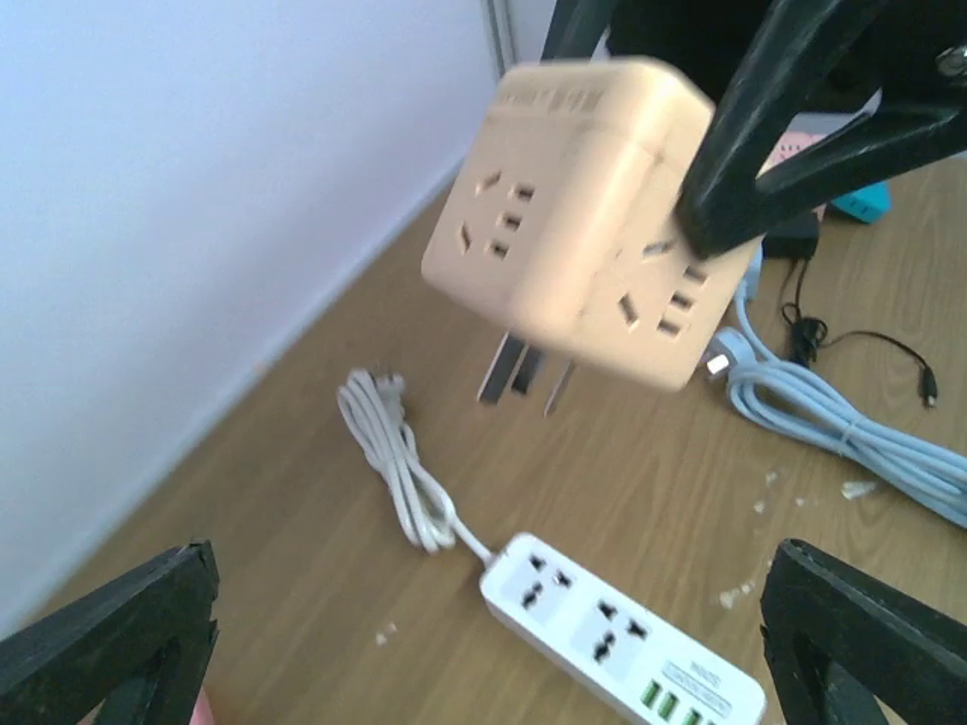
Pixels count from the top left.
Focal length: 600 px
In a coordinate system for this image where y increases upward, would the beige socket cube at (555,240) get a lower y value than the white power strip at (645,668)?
No.
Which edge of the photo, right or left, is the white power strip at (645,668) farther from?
Left.
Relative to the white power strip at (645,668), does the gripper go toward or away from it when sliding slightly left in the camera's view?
Away from.
